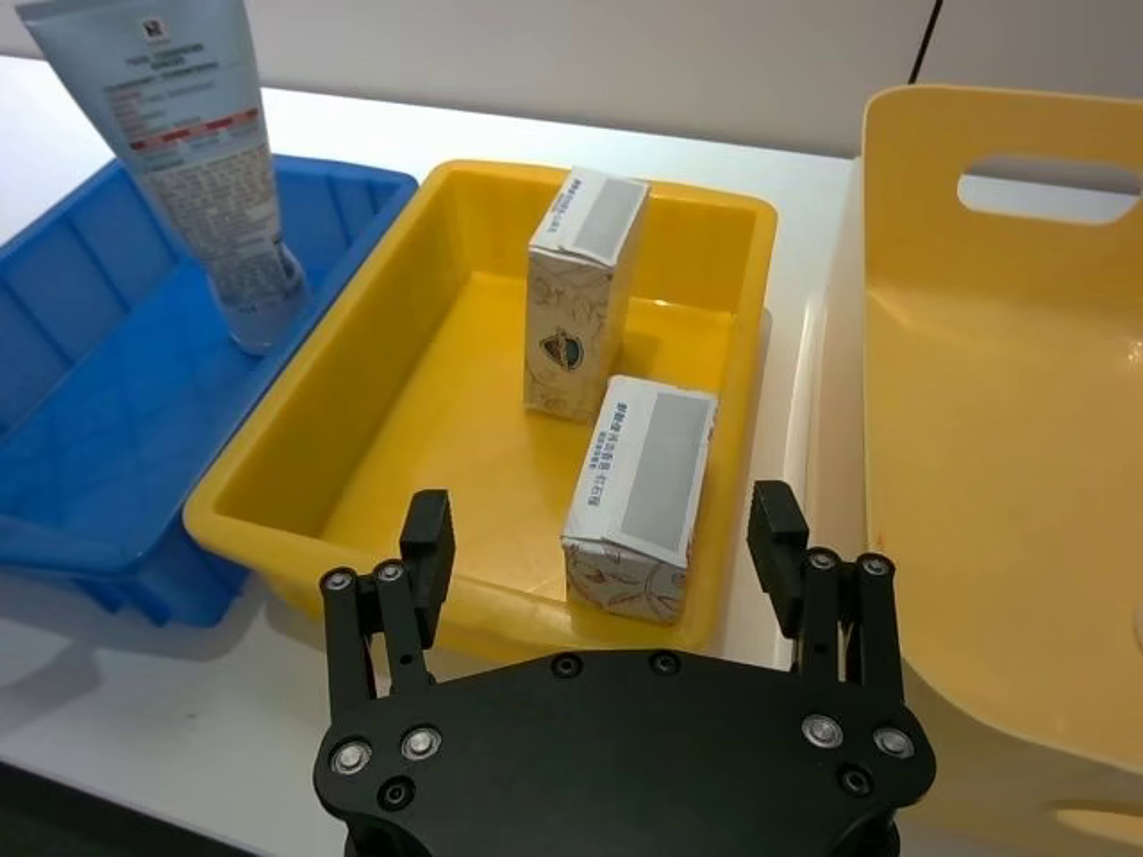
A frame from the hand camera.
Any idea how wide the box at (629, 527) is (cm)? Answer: 3.2 centimetres
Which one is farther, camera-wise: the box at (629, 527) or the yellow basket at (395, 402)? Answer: The yellow basket
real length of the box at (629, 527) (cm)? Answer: 6.8 centimetres
